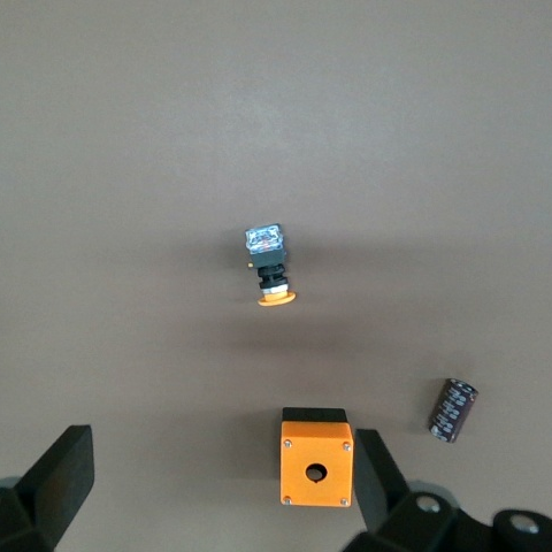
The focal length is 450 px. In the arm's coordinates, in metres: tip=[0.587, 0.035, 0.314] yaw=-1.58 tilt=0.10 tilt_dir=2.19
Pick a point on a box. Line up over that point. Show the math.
Box: at (316, 464)
Spot straight below the gripper: (266, 287)
Offset right in the picture ~ 0.052 m
Offset up in the picture ~ -0.181 m
Picture right, in the arm's axes = (cos(yaw), sin(yaw)) = (cos(-1.58), sin(-1.58)) = (-0.009, -1.000)
Picture up, in the arm's axes = (-sin(yaw), cos(yaw)) = (1.000, -0.009)
Move = offset right * picture right + offset up * picture up = 0.052 * (-0.009, -1.000) + (-0.181) * (1.000, -0.009) = (-0.181, -0.050) m
Goal = tip + move = (0.587, 0.035) + (-0.181, -0.050) = (0.406, -0.015) m
Distance to move = sqrt((-0.181)**2 + (-0.050)**2) = 0.188 m
Already lined up (within 0.02 m)? 0.188 >= 0.02, so no
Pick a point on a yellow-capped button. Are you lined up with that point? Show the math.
Yellow-capped button: at (269, 270)
Spot straight below the gripper: (266, 287)
Offset right in the picture ~ 0.003 m
Offset up in the picture ~ 0.017 m
Picture right, in the arm's axes = (cos(yaw), sin(yaw)) = (cos(-1.58), sin(-1.58)) = (-0.009, -1.000)
Picture up, in the arm's axes = (-sin(yaw), cos(yaw)) = (1.000, -0.009)
Move = offset right * picture right + offset up * picture up = 0.003 * (-0.009, -1.000) + 0.017 * (1.000, -0.009) = (0.017, -0.003) m
Goal = tip + move = (0.587, 0.035) + (0.017, -0.003) = (0.604, 0.032) m
Distance to move = sqrt(0.017**2 + (-0.003)**2) = 0.017 m
Lined up (within 0.02 m)? 0.017 < 0.02, so yes
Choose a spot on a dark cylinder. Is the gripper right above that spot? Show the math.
Dark cylinder: at (453, 409)
Spot straight below the gripper: (266, 287)
Offset right in the picture ~ 0.195 m
Offset up in the picture ~ -0.132 m
Picture right, in the arm's axes = (cos(yaw), sin(yaw)) = (cos(-1.58), sin(-1.58)) = (-0.009, -1.000)
Picture up, in the arm's axes = (-sin(yaw), cos(yaw)) = (1.000, -0.009)
Move = offset right * picture right + offset up * picture up = 0.195 * (-0.009, -1.000) + (-0.132) * (1.000, -0.009) = (-0.134, -0.194) m
Goal = tip + move = (0.587, 0.035) + (-0.134, -0.194) = (0.453, -0.159) m
Distance to move = sqrt((-0.134)**2 + (-0.194)**2) = 0.236 m
Lined up (within 0.02 m)? 0.236 >= 0.02, so no
